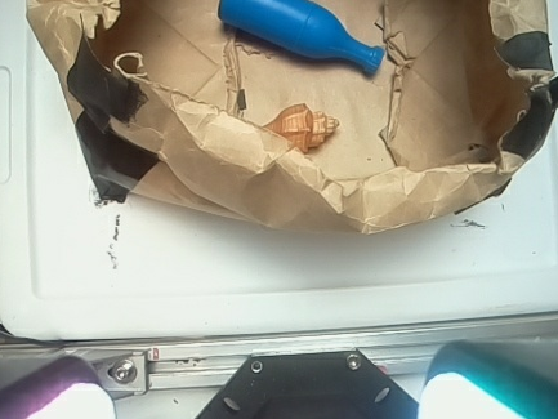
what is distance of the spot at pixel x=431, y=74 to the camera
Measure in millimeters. 318 mm
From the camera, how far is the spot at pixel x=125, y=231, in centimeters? 30.5 cm
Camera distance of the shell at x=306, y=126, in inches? 12.0 in
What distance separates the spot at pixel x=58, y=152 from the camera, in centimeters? 30.8 cm
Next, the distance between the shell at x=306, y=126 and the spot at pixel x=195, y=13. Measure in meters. 0.123 m
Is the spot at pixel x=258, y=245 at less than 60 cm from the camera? yes
